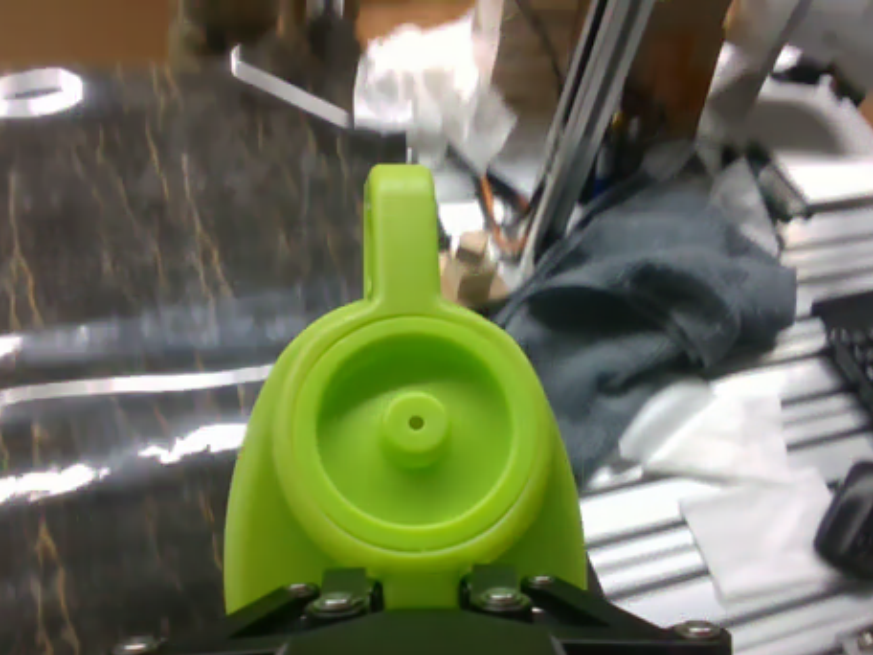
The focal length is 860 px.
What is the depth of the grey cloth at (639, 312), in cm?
73.6
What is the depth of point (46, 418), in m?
0.640
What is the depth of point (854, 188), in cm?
91.6
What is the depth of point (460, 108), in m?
0.844
